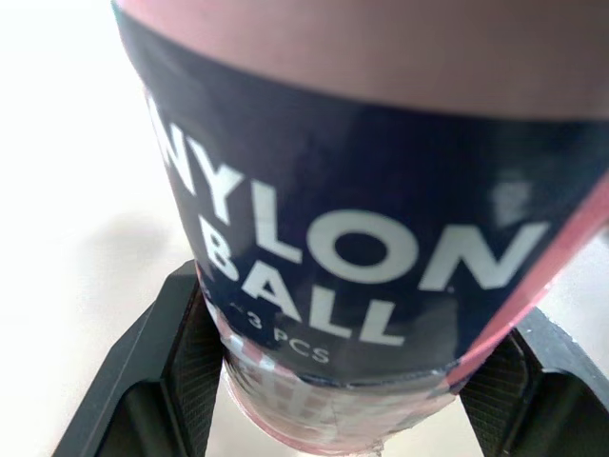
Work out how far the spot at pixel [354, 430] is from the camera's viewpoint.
about 0.073m
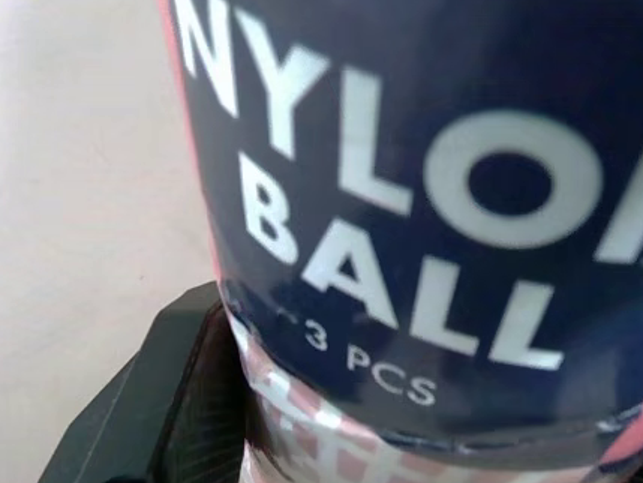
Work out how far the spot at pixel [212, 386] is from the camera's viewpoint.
about 0.071m
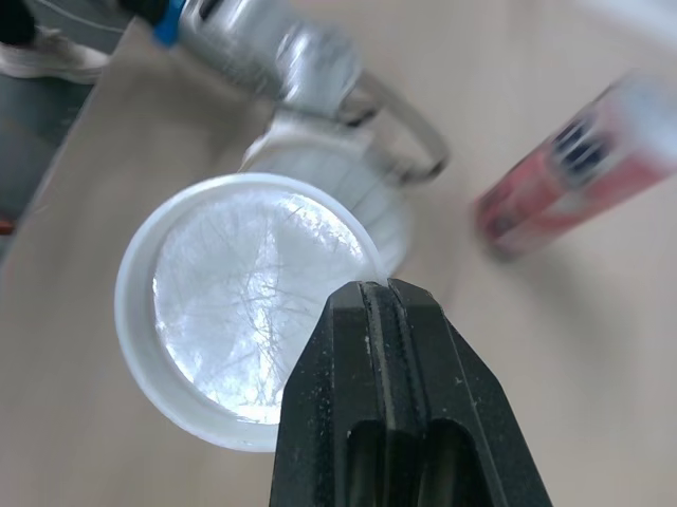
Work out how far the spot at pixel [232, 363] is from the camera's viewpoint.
about 0.110m
